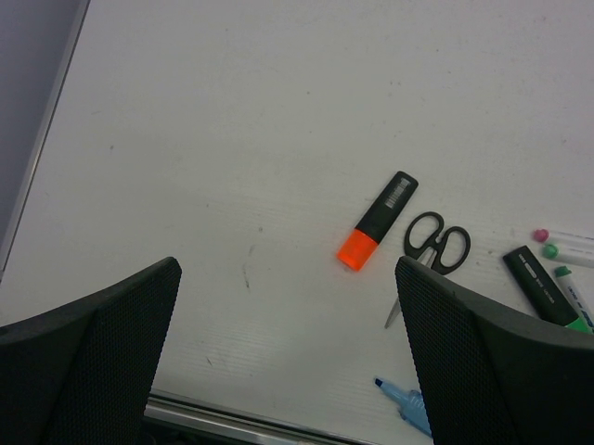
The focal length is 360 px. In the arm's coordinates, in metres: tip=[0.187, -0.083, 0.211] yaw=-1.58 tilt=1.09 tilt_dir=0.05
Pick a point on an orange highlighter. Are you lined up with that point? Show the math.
Orange highlighter: at (380, 220)
Spot straight below the gripper: (315, 301)
Offset right in the picture ≈ 0.061 m
Offset up in the picture ≈ 0.074 m
Picture right, in the arm's axes = (cos(yaw), sin(yaw)) = (cos(-1.58), sin(-1.58)) = (-0.009, -1.000)
Picture up, in the arm's axes = (-sin(yaw), cos(yaw)) = (1.000, -0.009)
Move = offset right × picture right + offset up × picture up = 0.061 × (-0.009, -1.000) + 0.074 × (1.000, -0.009) = (0.073, -0.062) m
New position = tip + move = (0.187, -0.083) + (0.073, -0.062) = (0.260, -0.145) m
Distance to move = √(0.073² + (-0.062)²) = 0.096 m
Lined up (within 0.02 m)? 0.096 ≥ 0.02, so no
